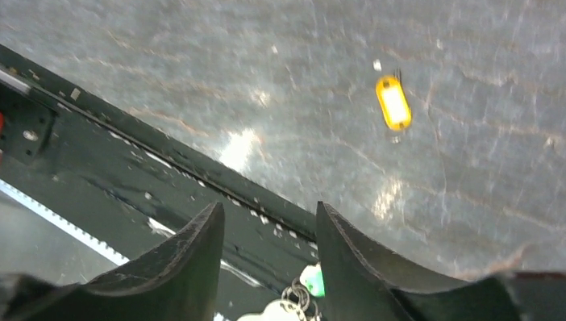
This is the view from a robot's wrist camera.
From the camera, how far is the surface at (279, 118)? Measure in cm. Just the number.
34.0
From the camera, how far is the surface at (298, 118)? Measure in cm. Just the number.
33.6
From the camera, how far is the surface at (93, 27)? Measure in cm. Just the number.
37.7
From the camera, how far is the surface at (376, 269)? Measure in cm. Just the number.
7.9
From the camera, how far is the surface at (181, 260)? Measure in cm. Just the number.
8.6
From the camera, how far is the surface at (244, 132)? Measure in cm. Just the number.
34.6
